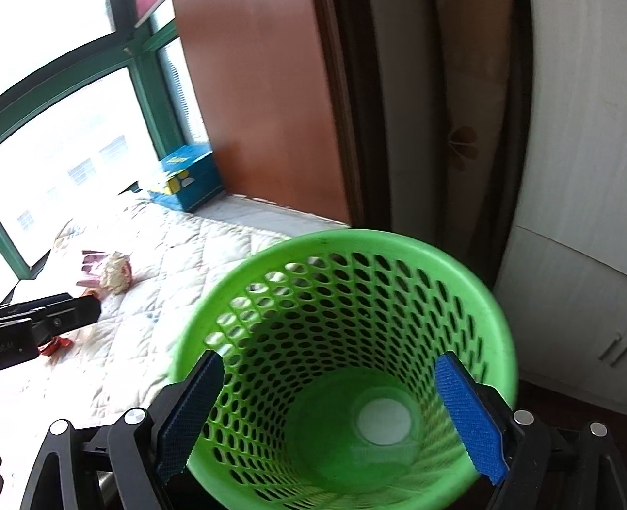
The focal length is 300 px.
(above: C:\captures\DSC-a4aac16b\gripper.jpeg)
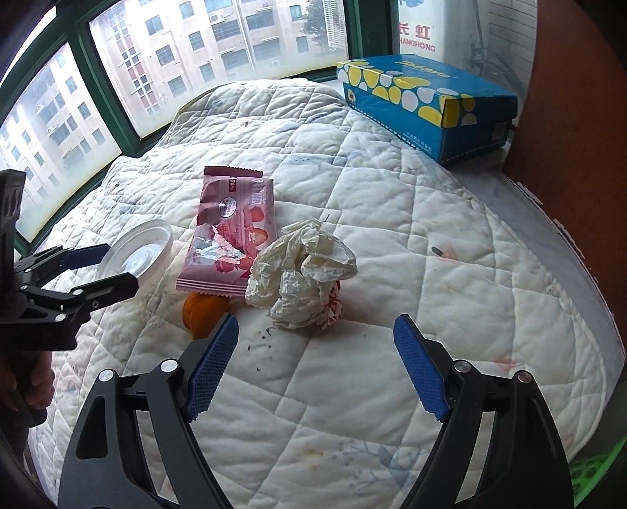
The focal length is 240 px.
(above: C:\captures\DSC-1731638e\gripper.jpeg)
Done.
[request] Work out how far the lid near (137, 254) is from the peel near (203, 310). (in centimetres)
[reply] 10.2
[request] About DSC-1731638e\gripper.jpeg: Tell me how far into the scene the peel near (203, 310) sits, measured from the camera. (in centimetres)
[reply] 15.0
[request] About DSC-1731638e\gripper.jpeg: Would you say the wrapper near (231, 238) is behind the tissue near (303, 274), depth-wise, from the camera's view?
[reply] yes
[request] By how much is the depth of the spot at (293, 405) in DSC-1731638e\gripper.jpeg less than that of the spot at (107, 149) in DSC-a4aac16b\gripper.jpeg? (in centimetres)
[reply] 59.6
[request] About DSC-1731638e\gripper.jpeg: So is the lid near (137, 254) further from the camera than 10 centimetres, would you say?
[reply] yes
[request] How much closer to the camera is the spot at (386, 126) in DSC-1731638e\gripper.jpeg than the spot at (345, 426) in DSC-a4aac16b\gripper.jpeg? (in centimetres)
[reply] 8.8
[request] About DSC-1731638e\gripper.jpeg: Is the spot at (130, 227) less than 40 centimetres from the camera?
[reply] yes
